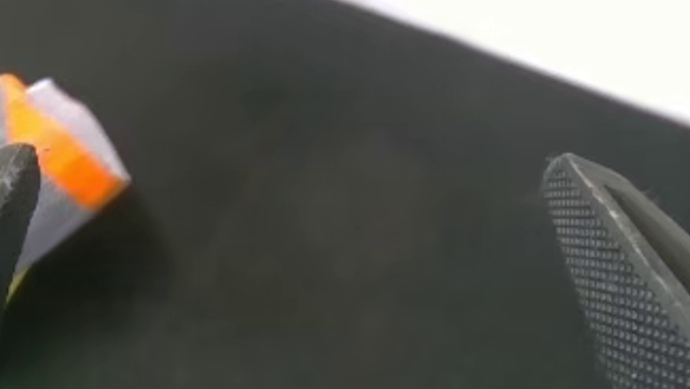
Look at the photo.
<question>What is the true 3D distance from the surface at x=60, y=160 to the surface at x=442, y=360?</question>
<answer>16.9 cm</answer>
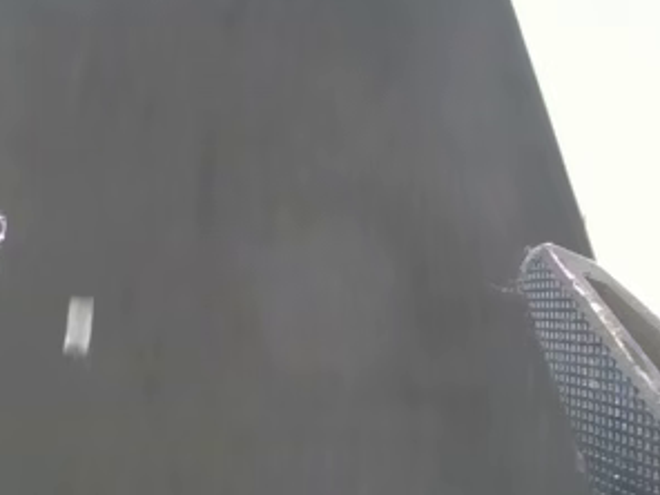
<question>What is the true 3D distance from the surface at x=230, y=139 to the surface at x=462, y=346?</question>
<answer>18.4 cm</answer>
